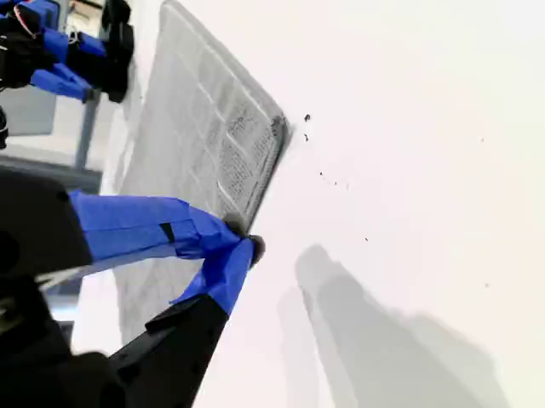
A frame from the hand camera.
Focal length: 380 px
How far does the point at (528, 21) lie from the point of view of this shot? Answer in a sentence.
The point at (528, 21) sits 9.6cm from the camera.
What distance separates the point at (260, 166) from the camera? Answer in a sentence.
The point at (260, 166) has a depth from the camera of 19.4cm.
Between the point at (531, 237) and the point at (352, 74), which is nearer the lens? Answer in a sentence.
Of the two, the point at (352, 74) and the point at (531, 237), the one nearest the camera is the point at (531, 237).
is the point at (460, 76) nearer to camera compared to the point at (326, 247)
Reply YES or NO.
YES
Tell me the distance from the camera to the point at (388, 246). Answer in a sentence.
From the lens, the point at (388, 246) is about 12.3cm away.
